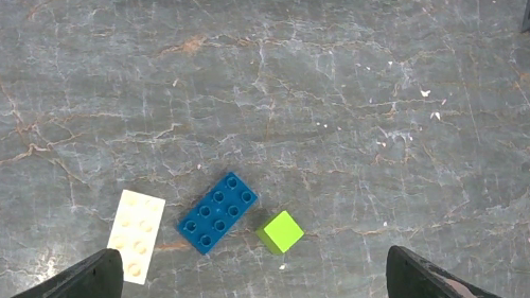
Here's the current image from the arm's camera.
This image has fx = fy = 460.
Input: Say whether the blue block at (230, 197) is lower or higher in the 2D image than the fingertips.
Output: The blue block at (230, 197) is higher in the 2D image.
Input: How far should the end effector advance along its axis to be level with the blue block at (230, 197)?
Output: Roughly 154 millimeters.
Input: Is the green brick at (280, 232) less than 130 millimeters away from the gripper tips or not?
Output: No
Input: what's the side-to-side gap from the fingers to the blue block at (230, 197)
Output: 19 millimeters to the left, approximately.
